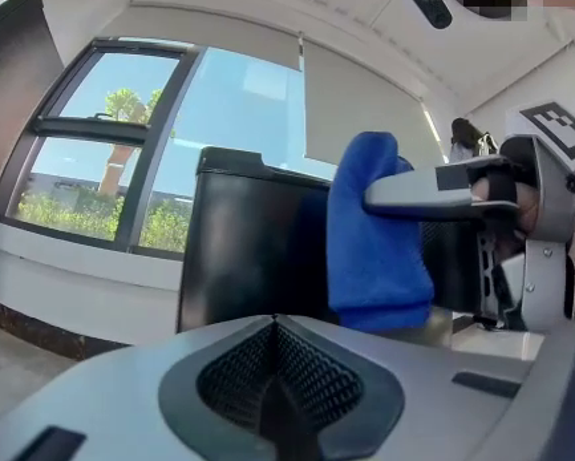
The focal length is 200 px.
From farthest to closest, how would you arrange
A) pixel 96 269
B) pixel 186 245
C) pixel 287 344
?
1. pixel 96 269
2. pixel 186 245
3. pixel 287 344

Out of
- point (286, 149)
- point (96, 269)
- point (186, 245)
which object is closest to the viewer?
point (186, 245)

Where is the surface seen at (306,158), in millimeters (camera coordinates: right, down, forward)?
(118, -441, 1187)

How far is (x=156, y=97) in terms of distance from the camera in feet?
3.266

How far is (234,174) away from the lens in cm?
18.6

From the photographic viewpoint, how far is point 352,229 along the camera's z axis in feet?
0.492

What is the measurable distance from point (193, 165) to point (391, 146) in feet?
3.681

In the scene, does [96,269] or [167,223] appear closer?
[96,269]

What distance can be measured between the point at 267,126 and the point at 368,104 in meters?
1.035

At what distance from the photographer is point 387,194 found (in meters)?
0.140

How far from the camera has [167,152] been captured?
0.989 metres

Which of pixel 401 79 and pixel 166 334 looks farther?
pixel 401 79

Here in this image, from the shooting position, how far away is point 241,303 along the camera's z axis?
0.538ft

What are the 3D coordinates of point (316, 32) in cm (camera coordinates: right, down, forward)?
(33.5, -199.9, 150.3)

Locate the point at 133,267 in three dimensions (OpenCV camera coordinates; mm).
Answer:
(-482, 124, 530)

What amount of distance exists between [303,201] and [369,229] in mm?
79

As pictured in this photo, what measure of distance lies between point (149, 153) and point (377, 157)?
1096 mm

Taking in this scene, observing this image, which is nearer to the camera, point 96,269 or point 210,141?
point 96,269

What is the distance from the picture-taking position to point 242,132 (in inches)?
48.62

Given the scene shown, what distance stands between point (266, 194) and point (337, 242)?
8.4 cm

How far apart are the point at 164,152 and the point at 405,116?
2.346 metres

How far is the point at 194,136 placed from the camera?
3.550ft

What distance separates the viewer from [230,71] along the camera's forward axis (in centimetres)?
133.4
